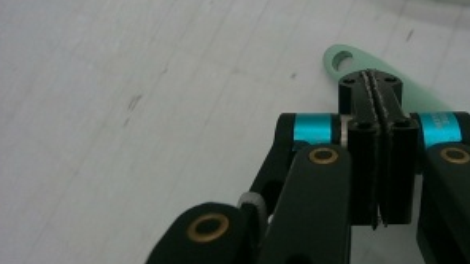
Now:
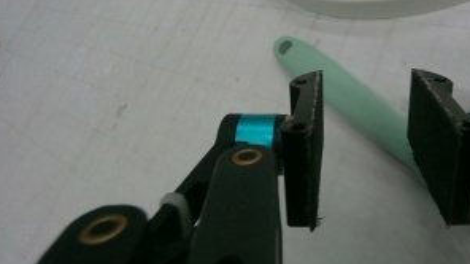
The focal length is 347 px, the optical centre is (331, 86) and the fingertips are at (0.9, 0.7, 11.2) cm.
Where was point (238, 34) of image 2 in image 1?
[292, 13]
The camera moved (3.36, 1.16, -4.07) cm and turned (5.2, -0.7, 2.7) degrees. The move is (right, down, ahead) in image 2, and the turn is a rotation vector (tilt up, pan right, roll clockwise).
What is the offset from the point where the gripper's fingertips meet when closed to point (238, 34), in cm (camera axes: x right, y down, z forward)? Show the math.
In image 1: (292, 13)
Lens distortion: small
Without the rotation = (292, 13) rotated by (-5.2, 0.7, -2.7) degrees = (294, 47)
Shift in x = 294 − 238 = 56 px
Pixels from centre = 294 − 331 = -37 px
Depth = (focal length × move right − pixels from centre × move ahead) / shift = (347 × 3.36 − (-37) × (-4.07)) / 56 = (1165.92 − 150.59) / 56 = 1015.33 / 56 = 18.1 cm
Right of the camera = (x − centre x) × depth / focal length = (238 − 331) × 18.1 / 347 = -4.9 cm
Down from the camera = (y − centre y) × depth / focal length = (34 − 86) × 18.1 / 347 = -2.7 cm
From the fingertips = (right, down, depth) − fingertips = (-4.9, -2.7, 18.1) − (0.9, 0.7, 11.2) = (-5.8, -3.4, 6.9) cm
Would the fingertips close on that exact spot? no
